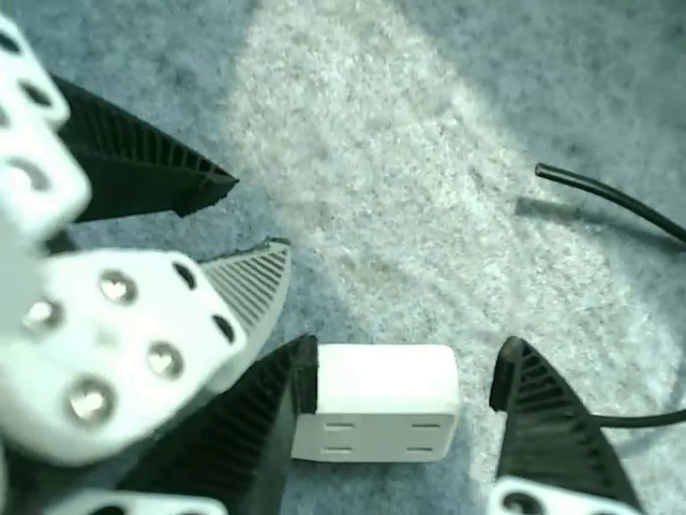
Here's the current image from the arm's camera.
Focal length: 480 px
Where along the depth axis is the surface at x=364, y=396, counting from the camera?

11.2 cm.

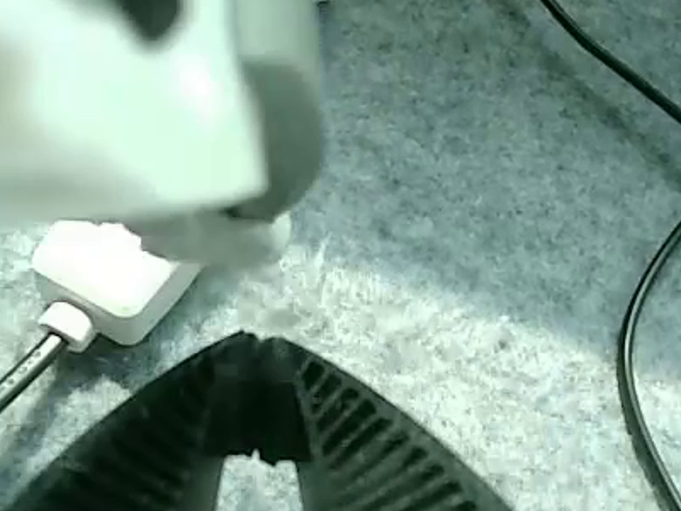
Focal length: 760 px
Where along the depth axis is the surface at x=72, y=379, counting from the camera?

17.8 cm.

